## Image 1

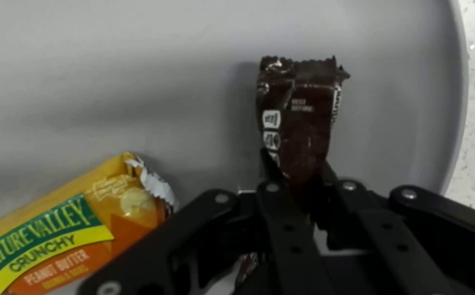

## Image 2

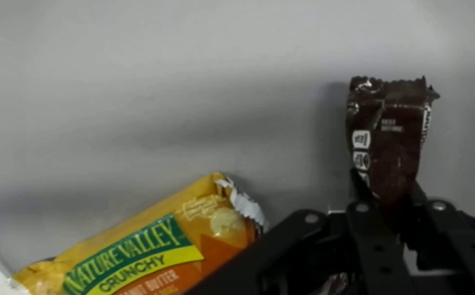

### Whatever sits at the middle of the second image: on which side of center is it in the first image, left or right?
Left.

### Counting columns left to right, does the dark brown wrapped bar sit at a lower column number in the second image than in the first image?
No.

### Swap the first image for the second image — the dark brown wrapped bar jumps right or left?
Right.

